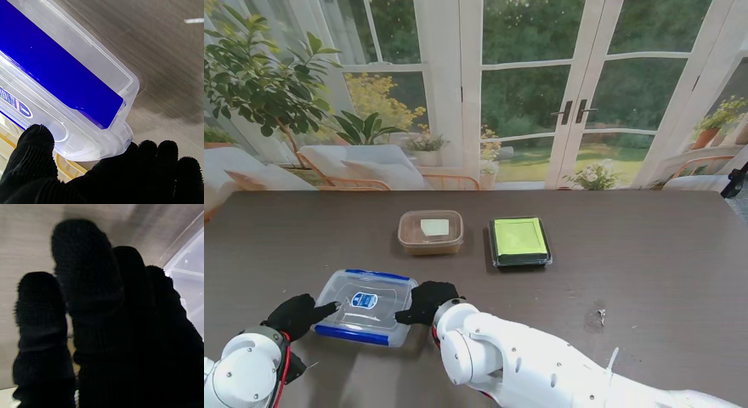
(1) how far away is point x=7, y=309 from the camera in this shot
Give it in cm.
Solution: Approximately 19.2 cm
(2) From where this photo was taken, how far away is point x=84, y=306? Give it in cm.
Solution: Approximately 7.8 cm
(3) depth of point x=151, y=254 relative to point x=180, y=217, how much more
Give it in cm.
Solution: Approximately 3.3 cm
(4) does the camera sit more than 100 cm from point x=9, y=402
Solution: No
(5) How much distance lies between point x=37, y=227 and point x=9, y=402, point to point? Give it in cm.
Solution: Approximately 42.9 cm
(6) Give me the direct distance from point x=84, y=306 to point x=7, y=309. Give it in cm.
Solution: Approximately 13.2 cm
